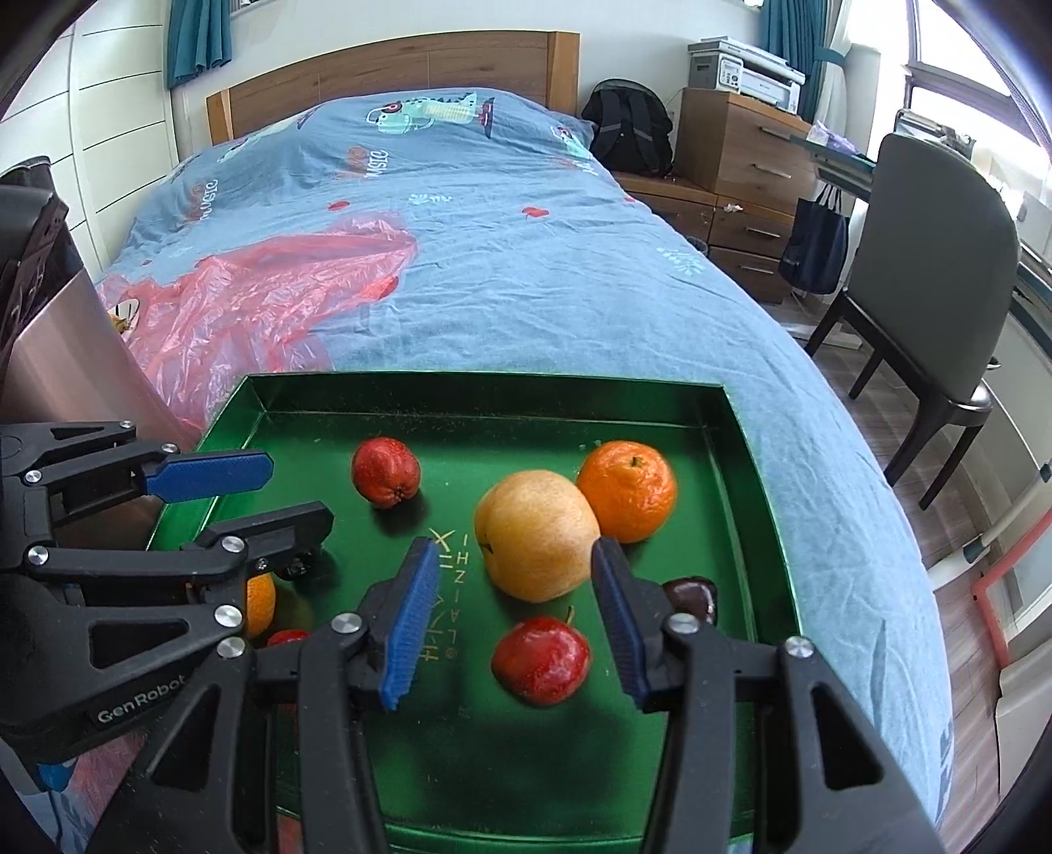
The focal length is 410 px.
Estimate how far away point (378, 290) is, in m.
0.34
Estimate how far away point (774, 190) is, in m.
1.07
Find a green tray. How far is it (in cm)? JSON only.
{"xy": [487, 382], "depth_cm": 21.8}
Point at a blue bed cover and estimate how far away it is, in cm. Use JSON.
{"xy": [526, 263], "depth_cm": 38.1}
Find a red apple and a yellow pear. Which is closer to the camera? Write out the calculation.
Red apple: at (385, 471), depth ≈ 17.5 cm
Yellow pear: at (536, 546), depth ≈ 13.4 cm
Depths: 13.4 < 17.5
Closer: yellow pear
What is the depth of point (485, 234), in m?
0.45
